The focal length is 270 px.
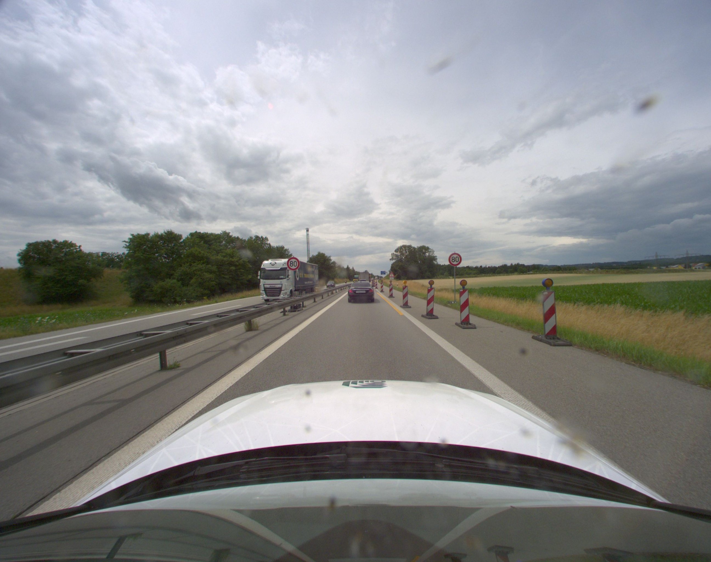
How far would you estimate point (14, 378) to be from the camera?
270cm

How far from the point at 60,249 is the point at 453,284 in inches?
3555

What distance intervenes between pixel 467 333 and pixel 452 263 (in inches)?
317

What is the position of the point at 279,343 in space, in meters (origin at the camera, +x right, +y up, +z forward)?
(-1.97, -1.54, 6.45)

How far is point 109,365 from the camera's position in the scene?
3.69 meters

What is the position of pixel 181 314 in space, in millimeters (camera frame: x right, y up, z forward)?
(-10444, -2023, 15505)

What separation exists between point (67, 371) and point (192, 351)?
12.1ft

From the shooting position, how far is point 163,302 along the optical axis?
5144cm

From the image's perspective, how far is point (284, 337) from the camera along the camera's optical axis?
713cm

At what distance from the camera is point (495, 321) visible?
9.39 metres

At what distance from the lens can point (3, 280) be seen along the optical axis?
51408mm

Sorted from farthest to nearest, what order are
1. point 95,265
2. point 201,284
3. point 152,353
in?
point 95,265 > point 201,284 > point 152,353

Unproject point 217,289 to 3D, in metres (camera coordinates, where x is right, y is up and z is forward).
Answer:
(-30.23, -2.06, 56.37)

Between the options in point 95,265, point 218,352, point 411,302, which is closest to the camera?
point 218,352

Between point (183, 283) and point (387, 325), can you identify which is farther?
point (183, 283)

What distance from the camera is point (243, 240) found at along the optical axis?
7717cm

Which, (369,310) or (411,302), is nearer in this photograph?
(369,310)

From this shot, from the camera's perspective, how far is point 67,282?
50586mm

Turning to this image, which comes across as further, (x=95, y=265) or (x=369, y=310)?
(x=95, y=265)

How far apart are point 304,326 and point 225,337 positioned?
2398 millimetres

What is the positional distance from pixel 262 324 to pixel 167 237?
2421 inches

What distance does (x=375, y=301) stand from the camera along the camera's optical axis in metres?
18.8

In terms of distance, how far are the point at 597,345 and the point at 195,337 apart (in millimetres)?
8364
